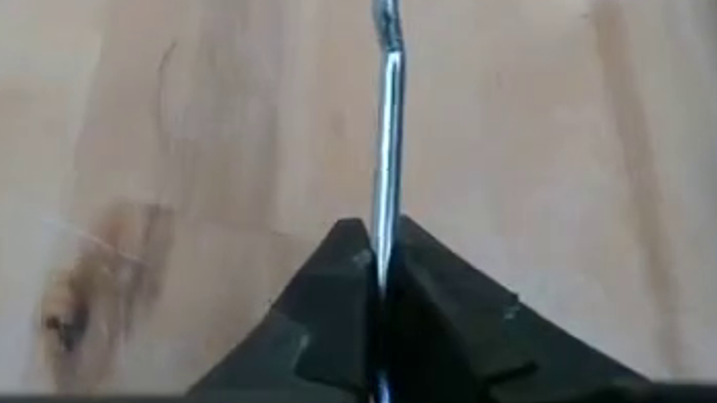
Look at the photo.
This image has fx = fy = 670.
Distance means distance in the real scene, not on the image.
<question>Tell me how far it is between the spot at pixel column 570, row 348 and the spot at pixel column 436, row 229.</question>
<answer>about 72 millimeters</answer>
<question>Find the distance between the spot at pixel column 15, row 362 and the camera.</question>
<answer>about 92 millimeters</answer>
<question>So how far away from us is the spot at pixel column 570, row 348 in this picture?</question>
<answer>about 67 millimeters</answer>
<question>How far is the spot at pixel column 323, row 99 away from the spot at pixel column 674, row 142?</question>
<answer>about 111 millimeters</answer>
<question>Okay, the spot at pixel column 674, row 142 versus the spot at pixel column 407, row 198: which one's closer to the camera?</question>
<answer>the spot at pixel column 407, row 198</answer>
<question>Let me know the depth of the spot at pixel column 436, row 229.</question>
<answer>about 138 millimeters</answer>
